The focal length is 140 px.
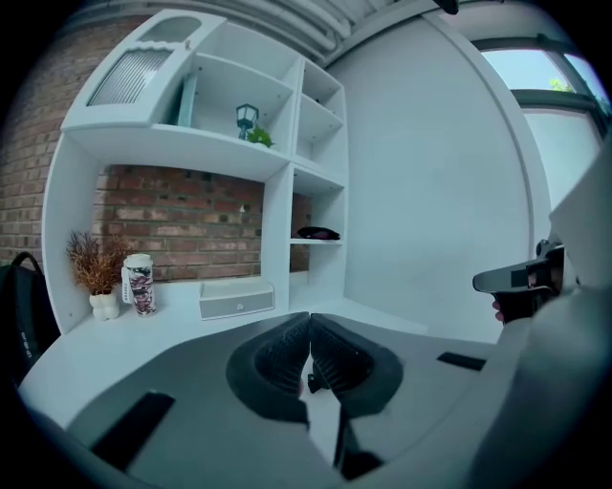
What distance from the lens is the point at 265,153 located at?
0.37 m

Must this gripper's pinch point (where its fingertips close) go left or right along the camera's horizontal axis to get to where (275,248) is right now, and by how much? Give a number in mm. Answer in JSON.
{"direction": "left", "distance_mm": 116}

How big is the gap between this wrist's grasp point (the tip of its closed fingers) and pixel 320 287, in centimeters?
59.9

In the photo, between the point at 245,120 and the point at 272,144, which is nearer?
the point at 245,120

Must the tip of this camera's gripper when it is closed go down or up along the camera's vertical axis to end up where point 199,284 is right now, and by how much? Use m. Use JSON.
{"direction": "down", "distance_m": 0.100}

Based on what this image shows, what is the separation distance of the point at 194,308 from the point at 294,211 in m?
0.62

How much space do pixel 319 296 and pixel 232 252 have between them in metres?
0.43

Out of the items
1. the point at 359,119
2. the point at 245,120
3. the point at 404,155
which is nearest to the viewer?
the point at 245,120

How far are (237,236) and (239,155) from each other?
35.9cm

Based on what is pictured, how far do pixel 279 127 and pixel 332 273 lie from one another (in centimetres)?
63.9

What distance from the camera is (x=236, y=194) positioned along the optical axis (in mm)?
600

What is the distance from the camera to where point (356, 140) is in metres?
0.75

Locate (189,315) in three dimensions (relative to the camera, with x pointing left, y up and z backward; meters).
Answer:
(0.364, -0.226, -0.345)

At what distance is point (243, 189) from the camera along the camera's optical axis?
2.025 feet

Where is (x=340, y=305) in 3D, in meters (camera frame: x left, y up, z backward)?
(-0.131, -0.247, -0.536)

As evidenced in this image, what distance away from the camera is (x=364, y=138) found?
0.70 meters

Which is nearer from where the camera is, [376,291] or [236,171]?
[236,171]

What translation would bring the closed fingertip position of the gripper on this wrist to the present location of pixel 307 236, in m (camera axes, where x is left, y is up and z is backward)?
(0.009, 0.076, -0.400)

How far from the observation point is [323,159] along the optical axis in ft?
2.25

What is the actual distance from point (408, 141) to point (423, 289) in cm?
68.2

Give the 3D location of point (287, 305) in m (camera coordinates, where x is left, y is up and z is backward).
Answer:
(0.066, -0.203, -0.444)

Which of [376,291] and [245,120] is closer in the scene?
[245,120]

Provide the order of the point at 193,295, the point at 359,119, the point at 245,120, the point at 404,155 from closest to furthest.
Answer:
1. the point at 245,120
2. the point at 193,295
3. the point at 404,155
4. the point at 359,119

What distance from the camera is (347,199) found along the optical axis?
59.0 centimetres

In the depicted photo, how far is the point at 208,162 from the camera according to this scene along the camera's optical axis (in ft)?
1.30

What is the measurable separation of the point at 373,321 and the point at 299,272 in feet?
1.39

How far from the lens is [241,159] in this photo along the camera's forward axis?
395 millimetres
